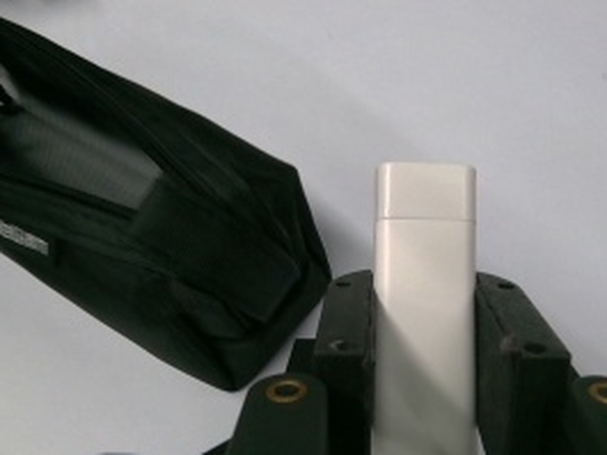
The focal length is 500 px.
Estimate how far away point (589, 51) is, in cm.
22.1
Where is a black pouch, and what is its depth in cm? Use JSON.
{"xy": [140, 259], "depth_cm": 11.4}
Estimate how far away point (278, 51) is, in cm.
24.3
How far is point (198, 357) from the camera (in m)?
0.14
